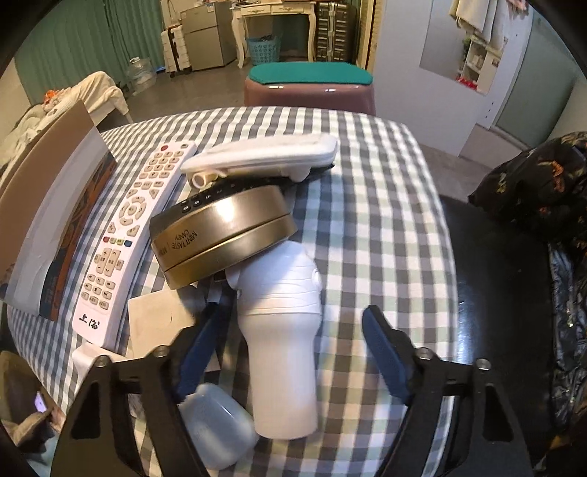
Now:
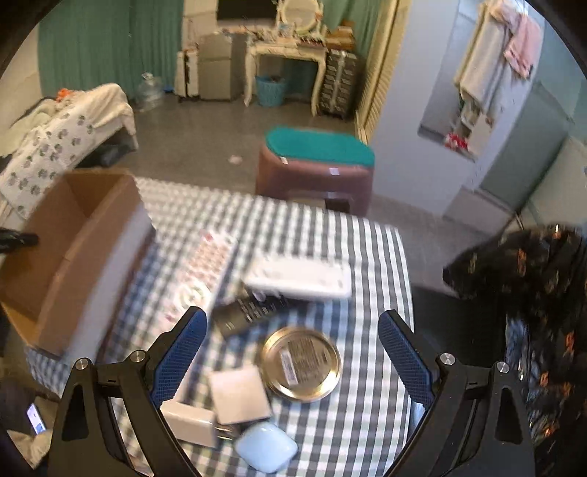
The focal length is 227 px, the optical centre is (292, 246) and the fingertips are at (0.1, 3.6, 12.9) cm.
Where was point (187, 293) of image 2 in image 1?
[128, 207]
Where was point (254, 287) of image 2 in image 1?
[192, 170]
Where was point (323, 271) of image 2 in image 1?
[291, 137]
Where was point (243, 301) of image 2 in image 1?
[188, 201]
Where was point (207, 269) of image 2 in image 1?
[154, 176]
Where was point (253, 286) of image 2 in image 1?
[191, 169]
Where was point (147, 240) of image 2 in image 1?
[105, 170]
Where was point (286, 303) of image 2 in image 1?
[239, 186]
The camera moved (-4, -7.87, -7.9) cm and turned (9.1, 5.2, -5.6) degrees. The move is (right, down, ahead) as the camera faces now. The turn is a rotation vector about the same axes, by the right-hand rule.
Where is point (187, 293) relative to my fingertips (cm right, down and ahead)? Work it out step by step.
In image 1: (128, 207)
Lens distortion: too large to triangulate
Depth ≈ 23.2 cm
Right of the camera ≈ -11.9 cm
Down from the camera ≈ 5.3 cm
Offset = (right, down, depth) - fingertips = (-11.9, 5.3, 23.2) - (0.1, 3.6, 12.9) = (-12.0, 1.7, 10.3) cm
Would closing now pinch that exact spot? no
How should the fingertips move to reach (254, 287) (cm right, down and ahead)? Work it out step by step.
In image 1: (192, 170)
Lens distortion: too large to triangulate
Depth ≈ 22.1 cm
Right of the camera = (x - centre x) × depth / focal length = (254 - 292) × 22.1 / 227 = -3.7 cm
Down from the camera = (y - centre y) × depth / focal length = (287 - 246) × 22.1 / 227 = 4.0 cm
Offset = (right, down, depth) - fingertips = (-3.7, 4.0, 22.1) - (0.1, 3.6, 12.9) = (-3.8, 0.4, 9.2) cm
Would closing now pinch that exact spot? no
